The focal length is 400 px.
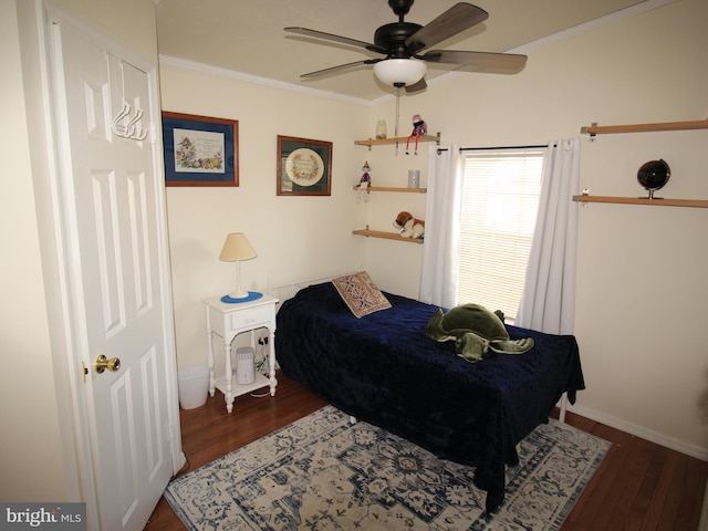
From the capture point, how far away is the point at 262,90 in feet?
10.5

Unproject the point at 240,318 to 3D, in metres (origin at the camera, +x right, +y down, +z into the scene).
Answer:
(-0.83, 0.38, 2.92)

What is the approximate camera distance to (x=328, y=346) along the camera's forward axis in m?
2.94

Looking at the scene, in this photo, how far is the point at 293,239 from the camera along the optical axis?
363 centimetres

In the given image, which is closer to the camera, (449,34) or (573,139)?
(449,34)

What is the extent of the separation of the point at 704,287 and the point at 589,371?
0.89 metres

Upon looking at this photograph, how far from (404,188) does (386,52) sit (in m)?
1.91

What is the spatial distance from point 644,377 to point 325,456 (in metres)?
2.14

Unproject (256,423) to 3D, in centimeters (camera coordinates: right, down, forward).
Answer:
(-69, 110, 279)

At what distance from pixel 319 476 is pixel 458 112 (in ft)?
9.43

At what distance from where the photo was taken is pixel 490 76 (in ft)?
10.0

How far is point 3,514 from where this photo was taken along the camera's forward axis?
1.30m

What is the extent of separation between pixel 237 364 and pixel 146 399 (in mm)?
1349

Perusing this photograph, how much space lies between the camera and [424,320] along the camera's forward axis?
3.06 metres

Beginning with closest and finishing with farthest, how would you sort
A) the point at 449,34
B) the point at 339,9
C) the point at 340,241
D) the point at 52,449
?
1. the point at 52,449
2. the point at 449,34
3. the point at 339,9
4. the point at 340,241

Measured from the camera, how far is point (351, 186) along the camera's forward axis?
13.1ft

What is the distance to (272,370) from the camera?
312 centimetres

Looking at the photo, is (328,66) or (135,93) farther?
(328,66)

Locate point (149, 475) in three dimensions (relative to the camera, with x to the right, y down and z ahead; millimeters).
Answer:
(-983, 1010, 1917)

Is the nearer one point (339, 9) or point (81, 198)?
point (81, 198)

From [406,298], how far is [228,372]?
166 centimetres

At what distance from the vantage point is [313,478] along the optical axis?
2254 millimetres

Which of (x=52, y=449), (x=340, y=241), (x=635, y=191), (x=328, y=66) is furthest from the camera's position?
(x=340, y=241)
